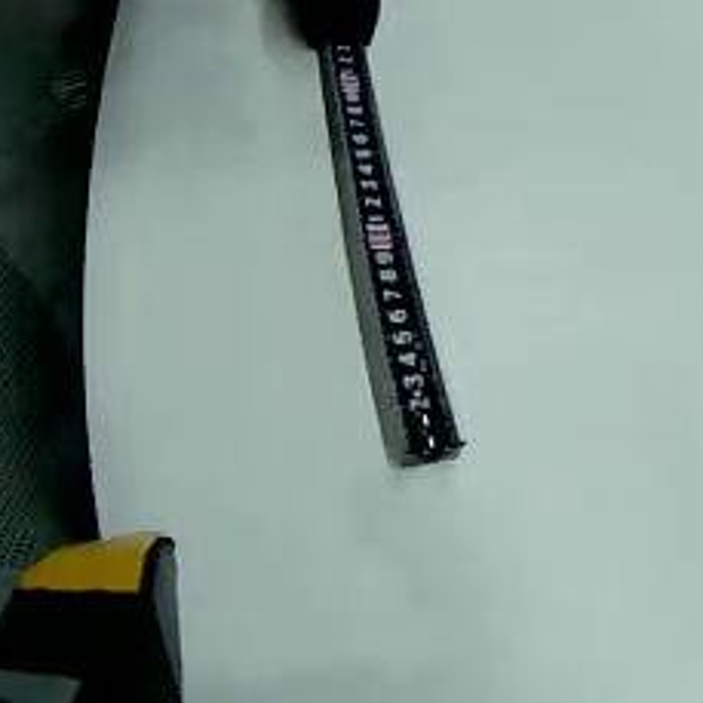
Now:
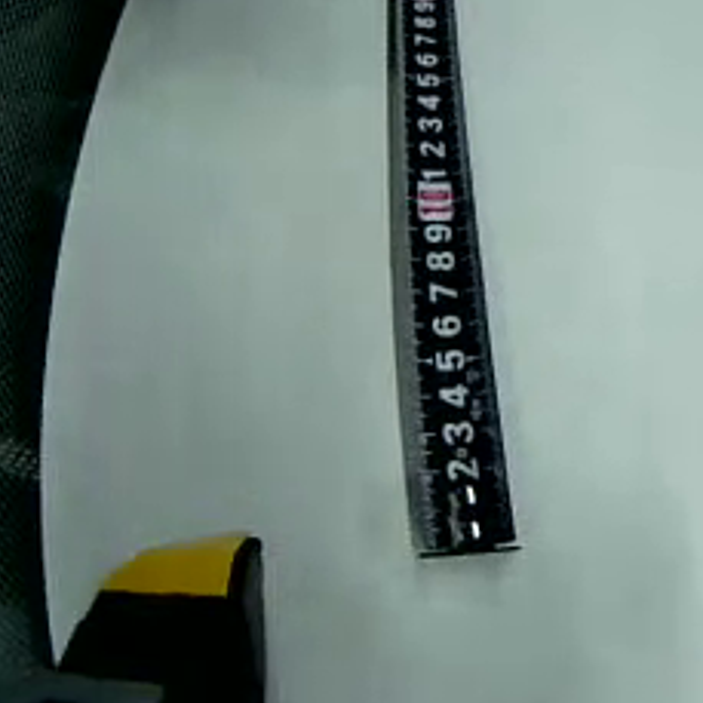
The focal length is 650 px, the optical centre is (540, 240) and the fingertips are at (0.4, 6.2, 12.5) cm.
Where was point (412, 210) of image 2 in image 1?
[366, 244]
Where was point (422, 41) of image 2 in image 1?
[354, 122]
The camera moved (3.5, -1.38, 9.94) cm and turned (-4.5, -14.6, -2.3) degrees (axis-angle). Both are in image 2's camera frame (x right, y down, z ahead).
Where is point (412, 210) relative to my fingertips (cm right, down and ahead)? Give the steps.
Same point in image 1: (366, 244)
Lens distortion: small
Without the rotation = (366, 244) rotated by (4.5, 14.6, 2.3) degrees = (536, 190)
Shift in x = 536 - 412 = 124 px
Pixels from centre = 536 - 540 = -4 px
Depth = (focal length * move right - pixels from centre * move ahead) / shift = (650 * 3.5 - (-4) * 9.94) / 124 = (2275 - (-39.76)) / 124 = 2314.76 / 124 = 18.7 cm
Right of the camera = (x - centre x) * depth / focal length = (412 - 540) * 18.7 / 650 = -3.7 cm
Down from the camera = (y - centre y) * depth / focal length = (210 - 240) * 18.7 / 650 = -0.9 cm
From the fingertips = (right, down, depth) - fingertips = (-3.7, -0.9, 18.7) - (0.4, 6.2, 12.5) = (-4.1, -7.1, 6.2) cm
Is that point where the fingertips would close? no
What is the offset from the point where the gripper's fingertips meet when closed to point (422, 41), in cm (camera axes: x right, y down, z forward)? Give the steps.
Same point in image 1: (354, 122)
Lens distortion: small
Without the rotation = (354, 122) rotated by (4.5, 14.6, 2.3) degrees = (529, 70)
Shift in x = 529 - 422 = 107 px
Pixels from centre = 529 - 540 = -11 px
Depth = (focal length * move right - pixels from centre * move ahead) / shift = (650 * 3.5 - (-11) * 9.94) / 107 = (2275 - (-109.34)) / 107 = 2384.34 / 107 = 22.3 cm
Right of the camera ≈ -4.3 cm
Down from the camera ≈ -7.2 cm
From the fingertips = (right, down, depth) - fingertips = (-4.3, -7.2, 22.3) - (0.4, 6.2, 12.5) = (-4.7, -13.4, 9.8) cm
Is that point where the fingertips would close? no
